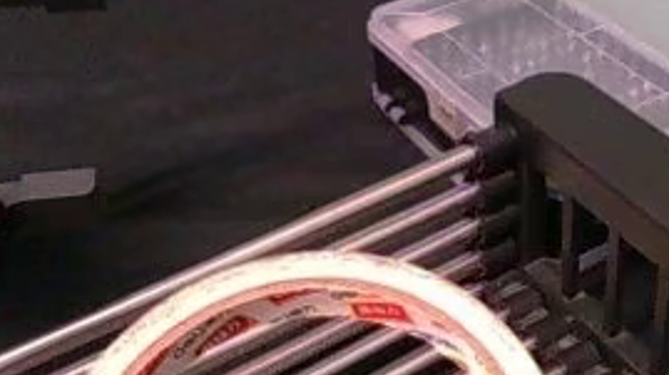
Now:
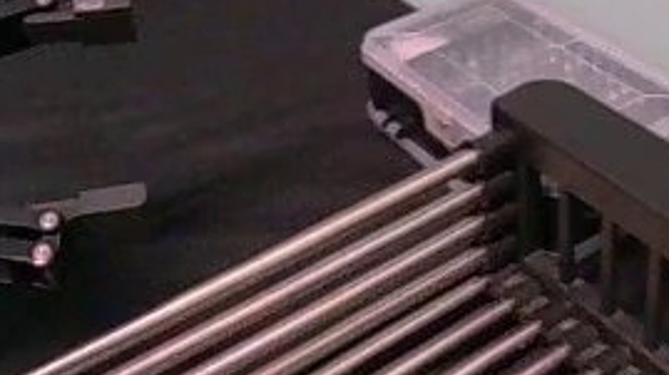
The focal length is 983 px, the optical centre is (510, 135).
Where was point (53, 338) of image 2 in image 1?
[16, 322]
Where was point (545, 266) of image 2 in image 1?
[547, 276]
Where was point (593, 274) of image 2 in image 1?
[598, 287]
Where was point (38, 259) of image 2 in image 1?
out of view
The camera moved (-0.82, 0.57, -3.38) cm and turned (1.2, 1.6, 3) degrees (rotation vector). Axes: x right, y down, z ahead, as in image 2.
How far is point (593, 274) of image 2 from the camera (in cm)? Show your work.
Same point in image 1: (598, 287)
Lens distortion: small
Without the rotation = (598, 287) rotated by (-1.2, -1.6, -3) degrees = (579, 304)
Disparity in y = 304 − 274 = 30 px
Pixels from centre = 304 − 135 = 169 px
Depth = (focal length × move down − pixels from centre × move ahead) ÷ disparity = (983 × 0.57 − 169 × (-3.38)) ÷ 30 = (560.31 − (-571.22)) ÷ 30 = 1131.53 ÷ 30 = 37.7 cm
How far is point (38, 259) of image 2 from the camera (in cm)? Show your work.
Same point in image 1: out of view, so can't triangulate
Estimated depth ≈ 27.0 cm
